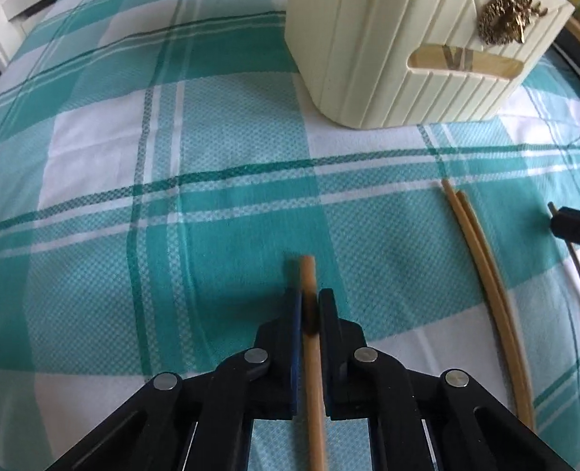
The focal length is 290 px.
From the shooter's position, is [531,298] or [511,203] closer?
[531,298]

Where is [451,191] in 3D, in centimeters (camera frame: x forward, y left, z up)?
(15.1, -9.4, 2.5)

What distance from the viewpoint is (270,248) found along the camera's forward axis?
0.452 ft

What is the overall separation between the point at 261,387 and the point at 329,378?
0.062ft

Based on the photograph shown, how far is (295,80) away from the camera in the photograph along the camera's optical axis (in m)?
0.178

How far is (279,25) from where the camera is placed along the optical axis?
0.668 ft

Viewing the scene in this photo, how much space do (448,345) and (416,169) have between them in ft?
0.329

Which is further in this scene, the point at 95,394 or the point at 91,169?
the point at 91,169

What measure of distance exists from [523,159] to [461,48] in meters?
0.121

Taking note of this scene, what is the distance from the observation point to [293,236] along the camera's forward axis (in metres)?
0.140

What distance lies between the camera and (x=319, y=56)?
0.469 ft

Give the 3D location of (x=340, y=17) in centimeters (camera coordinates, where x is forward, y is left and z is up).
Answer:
(10.8, -2.2, 10.2)

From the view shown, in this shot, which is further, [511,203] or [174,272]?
[511,203]

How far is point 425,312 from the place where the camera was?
0.427 feet

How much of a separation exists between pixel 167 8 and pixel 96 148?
0.186 meters

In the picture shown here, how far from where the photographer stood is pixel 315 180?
15.2 cm

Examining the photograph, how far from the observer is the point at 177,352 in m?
0.118

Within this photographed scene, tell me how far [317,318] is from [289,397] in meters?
0.055

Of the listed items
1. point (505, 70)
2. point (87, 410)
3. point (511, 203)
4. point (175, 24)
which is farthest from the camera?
point (175, 24)

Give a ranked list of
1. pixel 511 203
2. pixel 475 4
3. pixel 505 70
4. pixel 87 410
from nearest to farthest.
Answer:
pixel 475 4, pixel 87 410, pixel 505 70, pixel 511 203

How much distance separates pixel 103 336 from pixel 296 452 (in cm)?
10.5

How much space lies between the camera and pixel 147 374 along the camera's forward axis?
113mm

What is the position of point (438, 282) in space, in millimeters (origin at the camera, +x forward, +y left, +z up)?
(136, -76, -25)
